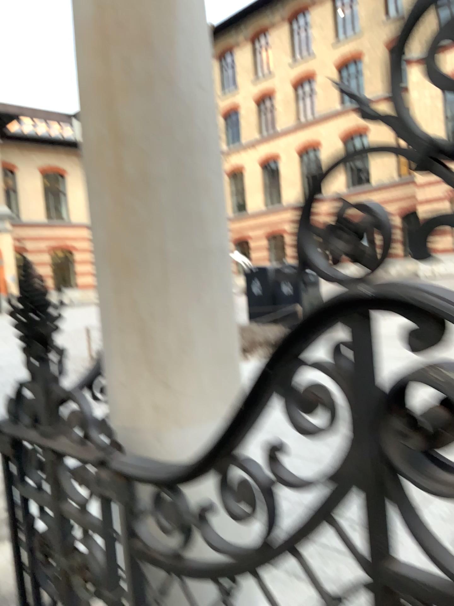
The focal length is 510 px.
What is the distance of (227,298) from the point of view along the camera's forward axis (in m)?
1.33

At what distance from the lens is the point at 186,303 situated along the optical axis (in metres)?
1.28

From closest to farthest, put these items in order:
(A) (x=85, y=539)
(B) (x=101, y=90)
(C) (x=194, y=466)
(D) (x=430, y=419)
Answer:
(D) (x=430, y=419), (C) (x=194, y=466), (A) (x=85, y=539), (B) (x=101, y=90)

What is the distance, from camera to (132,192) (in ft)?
4.17

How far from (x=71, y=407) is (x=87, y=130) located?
701 millimetres

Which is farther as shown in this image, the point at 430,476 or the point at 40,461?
the point at 40,461

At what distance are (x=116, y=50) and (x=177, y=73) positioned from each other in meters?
0.16

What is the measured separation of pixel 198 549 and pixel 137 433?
0.49 metres

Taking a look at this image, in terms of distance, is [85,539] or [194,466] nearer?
[194,466]

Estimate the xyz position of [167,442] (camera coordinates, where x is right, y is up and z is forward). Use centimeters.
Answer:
(-15, -37, 129)

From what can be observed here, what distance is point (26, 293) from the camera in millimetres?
1192

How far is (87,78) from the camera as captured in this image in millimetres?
1272

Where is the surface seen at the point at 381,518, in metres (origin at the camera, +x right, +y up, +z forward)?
(0.18, -0.26, 0.60)

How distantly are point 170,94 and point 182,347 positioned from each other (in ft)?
2.08

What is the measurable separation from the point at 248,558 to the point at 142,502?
0.28 metres

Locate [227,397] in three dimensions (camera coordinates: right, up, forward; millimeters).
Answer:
(3, -268, 1344)

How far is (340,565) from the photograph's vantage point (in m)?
2.41

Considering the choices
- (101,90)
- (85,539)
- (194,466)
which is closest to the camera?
(194,466)

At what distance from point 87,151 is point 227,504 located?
0.95m

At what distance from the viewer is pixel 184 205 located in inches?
50.2

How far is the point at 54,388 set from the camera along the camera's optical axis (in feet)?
3.86

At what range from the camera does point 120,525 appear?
1.02 meters
